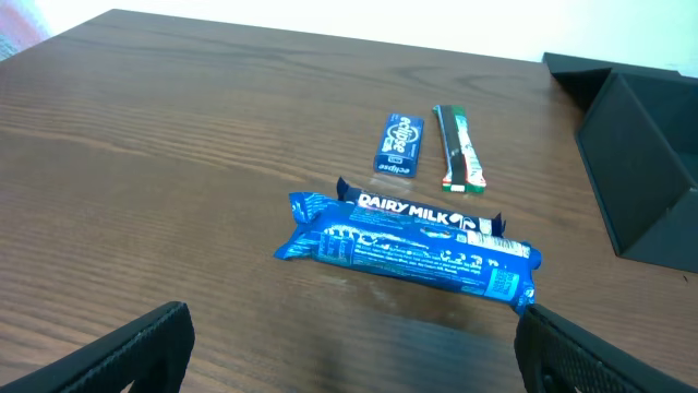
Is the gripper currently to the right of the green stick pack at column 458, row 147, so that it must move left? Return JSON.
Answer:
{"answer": false}
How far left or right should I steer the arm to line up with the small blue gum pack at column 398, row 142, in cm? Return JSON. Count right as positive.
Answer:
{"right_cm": 4.5}
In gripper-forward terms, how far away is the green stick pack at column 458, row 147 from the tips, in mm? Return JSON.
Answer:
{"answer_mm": 263}
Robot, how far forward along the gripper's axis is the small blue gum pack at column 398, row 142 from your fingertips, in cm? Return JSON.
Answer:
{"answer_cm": 26.3}
